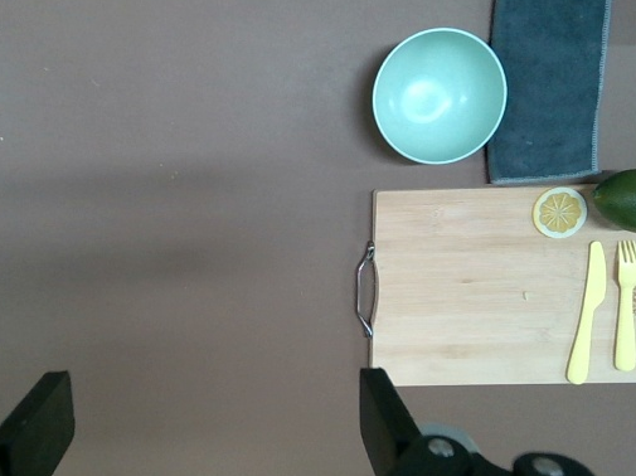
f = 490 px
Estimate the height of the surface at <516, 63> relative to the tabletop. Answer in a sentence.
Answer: It's 0.0 centimetres up.
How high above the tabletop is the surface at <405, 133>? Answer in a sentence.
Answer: It's 2.2 centimetres up.
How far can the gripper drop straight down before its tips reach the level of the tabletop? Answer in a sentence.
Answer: The drop is 39.6 centimetres.
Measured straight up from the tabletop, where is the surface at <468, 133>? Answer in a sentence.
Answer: Its height is 3.6 centimetres.
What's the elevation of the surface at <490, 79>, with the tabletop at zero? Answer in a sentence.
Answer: It's 4.1 centimetres up.
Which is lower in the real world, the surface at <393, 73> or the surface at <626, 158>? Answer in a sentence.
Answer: It's the surface at <626, 158>.
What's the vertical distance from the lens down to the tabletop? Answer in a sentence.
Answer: It's 54.7 centimetres up.
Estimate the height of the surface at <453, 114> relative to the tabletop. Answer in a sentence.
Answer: It's 1.7 centimetres up.
